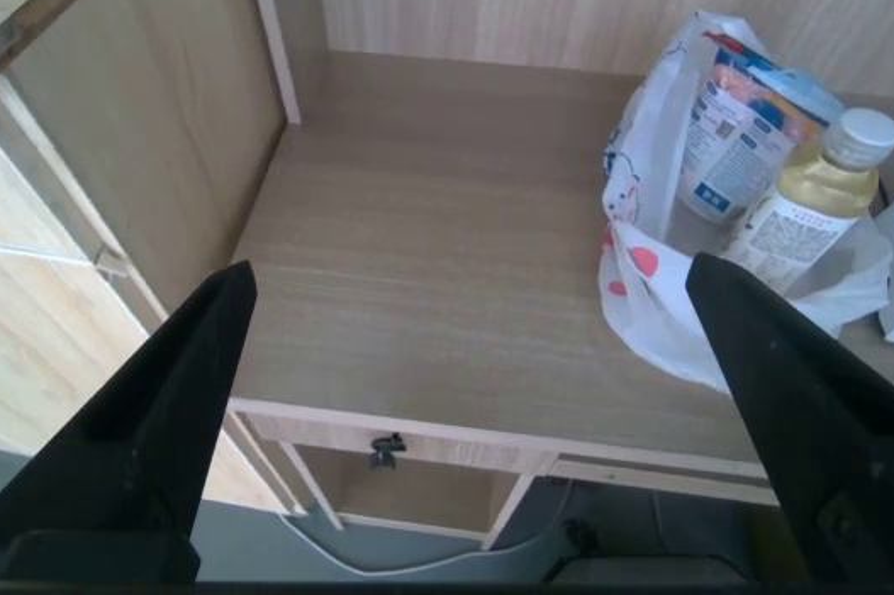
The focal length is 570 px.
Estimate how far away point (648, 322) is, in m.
0.43
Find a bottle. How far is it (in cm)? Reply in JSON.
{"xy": [818, 195], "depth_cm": 38.5}
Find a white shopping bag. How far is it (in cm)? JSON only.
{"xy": [648, 312], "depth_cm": 43.3}
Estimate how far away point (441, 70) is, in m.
0.67
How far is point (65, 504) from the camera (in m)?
0.07
